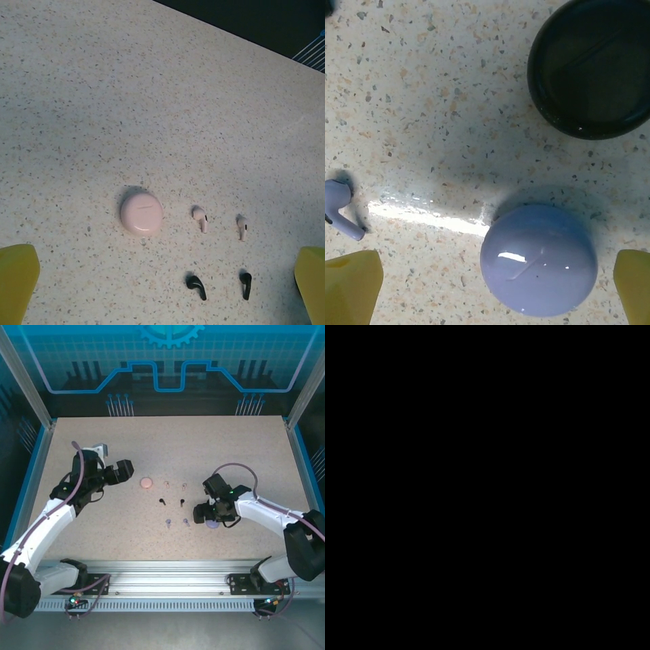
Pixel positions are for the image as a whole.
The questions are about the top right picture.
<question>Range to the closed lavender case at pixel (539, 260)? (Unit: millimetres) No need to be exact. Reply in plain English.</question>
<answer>The depth is 105 mm.</answer>
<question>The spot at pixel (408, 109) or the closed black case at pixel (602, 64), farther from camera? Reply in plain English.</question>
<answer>Looks like the spot at pixel (408, 109).</answer>
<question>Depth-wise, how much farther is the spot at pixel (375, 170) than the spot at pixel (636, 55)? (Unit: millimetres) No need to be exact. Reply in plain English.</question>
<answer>It's 45 mm deeper.</answer>
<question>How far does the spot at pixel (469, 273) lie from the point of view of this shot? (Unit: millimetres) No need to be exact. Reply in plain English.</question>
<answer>Depth: 133 mm.</answer>
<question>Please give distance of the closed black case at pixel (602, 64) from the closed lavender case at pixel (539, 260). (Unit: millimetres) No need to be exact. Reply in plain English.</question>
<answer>roughly 76 mm</answer>
